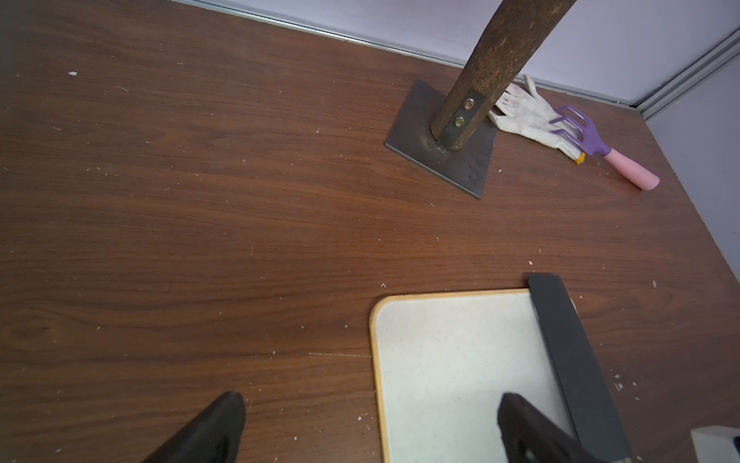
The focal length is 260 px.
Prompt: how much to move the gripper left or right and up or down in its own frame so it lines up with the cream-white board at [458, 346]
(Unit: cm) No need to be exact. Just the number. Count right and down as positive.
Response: [9, 11]

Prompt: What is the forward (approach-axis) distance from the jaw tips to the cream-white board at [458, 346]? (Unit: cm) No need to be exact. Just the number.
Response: 12

